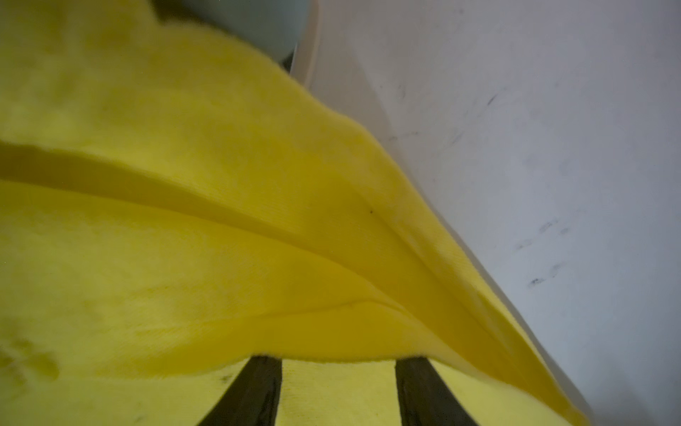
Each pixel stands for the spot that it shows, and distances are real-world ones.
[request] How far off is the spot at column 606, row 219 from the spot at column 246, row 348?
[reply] 198 mm
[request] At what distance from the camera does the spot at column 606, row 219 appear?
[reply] 135 mm
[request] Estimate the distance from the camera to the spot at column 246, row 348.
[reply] 92 mm
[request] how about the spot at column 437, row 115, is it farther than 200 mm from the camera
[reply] no
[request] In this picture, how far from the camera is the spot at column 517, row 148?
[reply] 116 mm
